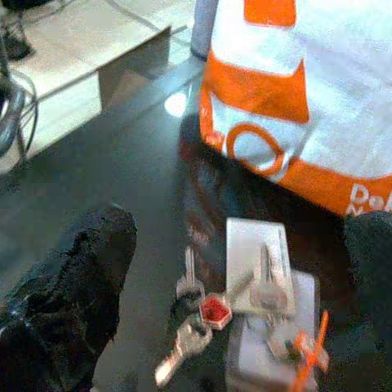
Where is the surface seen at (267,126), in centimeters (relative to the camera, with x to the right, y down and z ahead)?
(5.9, -5.7, 26.7)

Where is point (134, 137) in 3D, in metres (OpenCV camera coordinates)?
(-0.063, -0.060, 0.345)

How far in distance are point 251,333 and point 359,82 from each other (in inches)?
7.17

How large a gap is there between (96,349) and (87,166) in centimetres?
26.0

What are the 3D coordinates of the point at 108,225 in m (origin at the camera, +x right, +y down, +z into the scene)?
(-0.022, 0.008, 0.085)

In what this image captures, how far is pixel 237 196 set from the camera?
12.26 inches

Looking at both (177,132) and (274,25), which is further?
(177,132)

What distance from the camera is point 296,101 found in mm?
239

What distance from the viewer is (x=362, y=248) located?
0.296ft

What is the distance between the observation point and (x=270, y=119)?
0.261 meters

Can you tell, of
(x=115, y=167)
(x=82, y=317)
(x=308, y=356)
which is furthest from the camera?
(x=115, y=167)

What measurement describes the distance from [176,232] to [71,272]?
21.3cm

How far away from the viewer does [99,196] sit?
0.293 metres

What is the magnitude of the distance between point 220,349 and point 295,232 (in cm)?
12.2

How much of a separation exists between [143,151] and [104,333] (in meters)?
0.271

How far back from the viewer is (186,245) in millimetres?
273

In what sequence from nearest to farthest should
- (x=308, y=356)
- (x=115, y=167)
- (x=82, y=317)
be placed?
1. (x=82, y=317)
2. (x=308, y=356)
3. (x=115, y=167)

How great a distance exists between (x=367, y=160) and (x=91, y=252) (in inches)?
8.42

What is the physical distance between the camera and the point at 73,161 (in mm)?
315

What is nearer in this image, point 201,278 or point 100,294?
point 100,294

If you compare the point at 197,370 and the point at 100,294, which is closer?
the point at 100,294

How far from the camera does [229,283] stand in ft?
0.812

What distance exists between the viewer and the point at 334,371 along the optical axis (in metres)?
0.216
